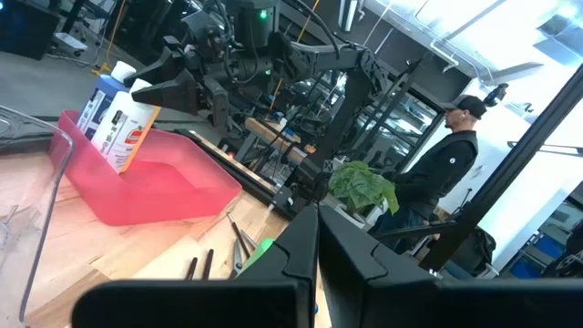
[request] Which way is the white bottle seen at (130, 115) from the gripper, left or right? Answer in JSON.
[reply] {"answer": "left"}
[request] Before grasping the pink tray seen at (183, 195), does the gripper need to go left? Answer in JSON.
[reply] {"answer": true}
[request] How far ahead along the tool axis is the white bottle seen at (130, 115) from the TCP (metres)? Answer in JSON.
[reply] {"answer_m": 0.275}
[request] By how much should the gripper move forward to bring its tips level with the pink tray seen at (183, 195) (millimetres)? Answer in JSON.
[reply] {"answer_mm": 296}
